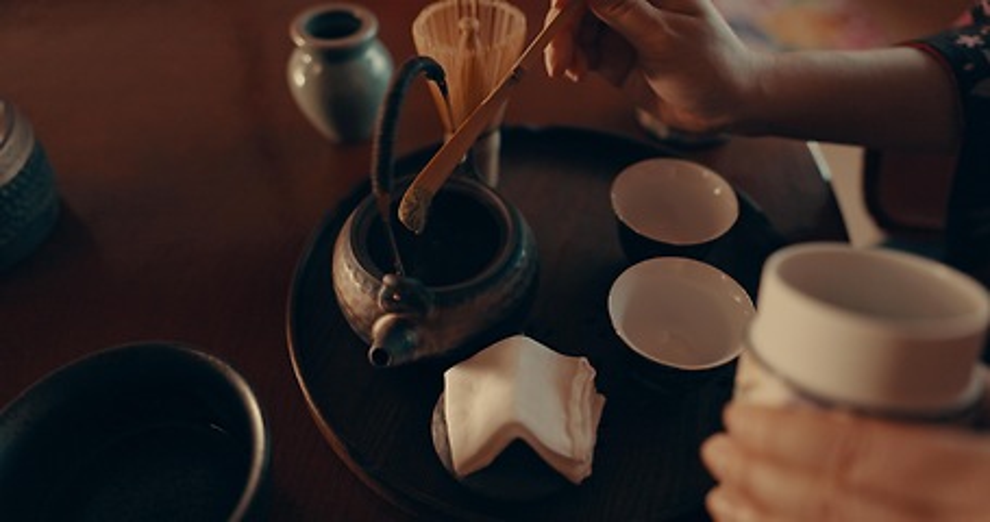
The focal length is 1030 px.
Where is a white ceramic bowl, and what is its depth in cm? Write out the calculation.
Pixel: (679, 316)
Edge pixels: (610, 303), (745, 327)
Size in the image = sqrt((745 - 610)^2 + (327 - 303)^2) = 137 px
Actual size: about 7.6 cm
Depth = focal length * actual size / size in the image = 1030 * 7.6 / 137 = 57.1 cm
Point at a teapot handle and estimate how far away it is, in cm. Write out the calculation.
Pixel: (390, 138)
Edge pixels: (397, 270), (414, 57)
Size in the image = sqrt((414 - 397)^2 + (270 - 57)^2) = 214 px
Actual size: about 9.9 cm
Depth = focal length * actual size / size in the image = 1030 * 9.9 / 214 = 47.6 cm
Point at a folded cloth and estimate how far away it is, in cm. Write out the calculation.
Pixel: (523, 407)
Edge pixels: (444, 399), (599, 414)
Size in the image = sqrt((599 - 444)^2 + (414 - 399)^2) = 156 px
Actual size: about 7.2 cm
Depth = focal length * actual size / size in the image = 1030 * 7.2 / 156 = 47.5 cm
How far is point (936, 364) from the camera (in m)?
0.325
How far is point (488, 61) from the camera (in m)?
0.579
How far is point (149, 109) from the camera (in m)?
0.709
